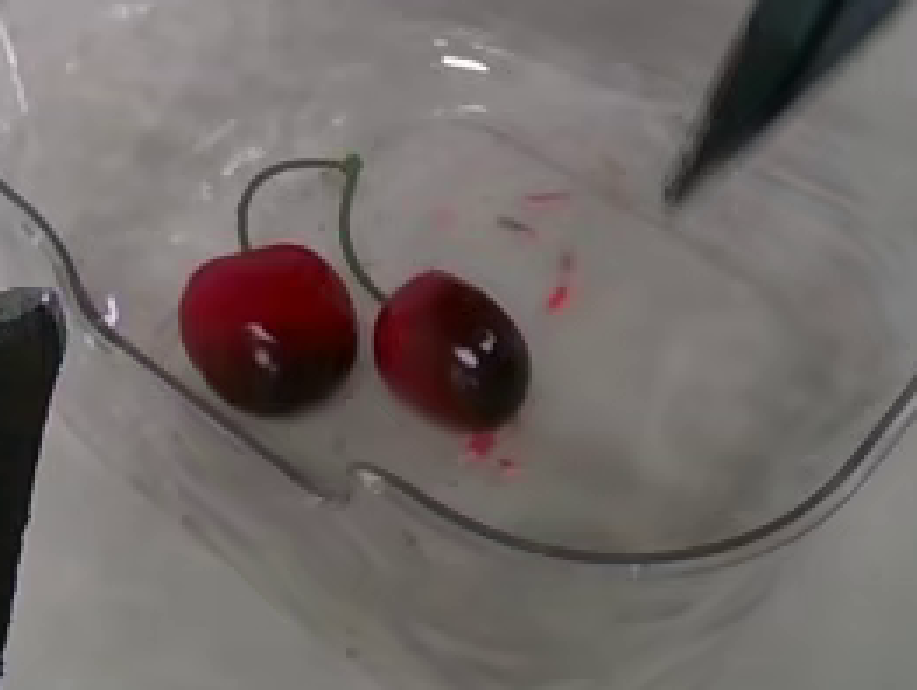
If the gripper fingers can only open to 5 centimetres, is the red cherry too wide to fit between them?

No

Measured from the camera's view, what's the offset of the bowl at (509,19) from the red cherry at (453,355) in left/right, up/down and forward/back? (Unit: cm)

Right: 1.5 centimetres, up: 7.1 centimetres and forward: 7.4 centimetres

